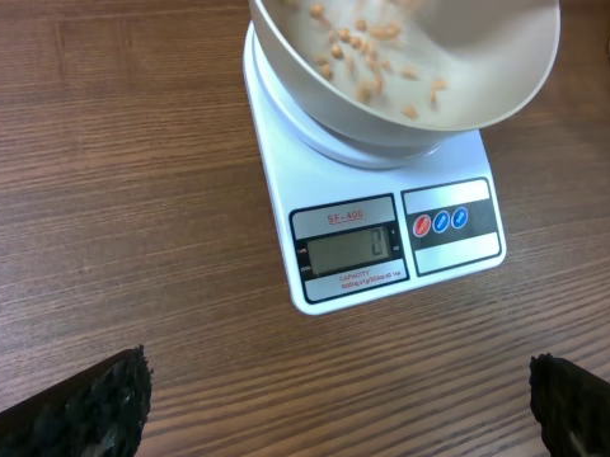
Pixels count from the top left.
Give me the side offset to the bowl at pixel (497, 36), measured from the fingertips. Measure in centimetres. No need to be exact. Tell me briefly.
Roughly 9 centimeters right.

Report the distance the bowl lies ahead of the fingertips along the gripper's heading. Measure in centimetres. No need to be exact. Tell me briefly.
I'd say 20 centimeters.

Forward distance along the gripper's pointing direction, fingertips to the scale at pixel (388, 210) in centimetres? No need to be exact. Tell me briefly.
Estimated 17 centimeters.

What is the projected distance from the fingertips to the display along the approach direction in centimetres? No need to be exact. Tell me briefly.
The display: 14 centimeters.

Say whether the scale is left of the gripper. Answer yes or no.
no

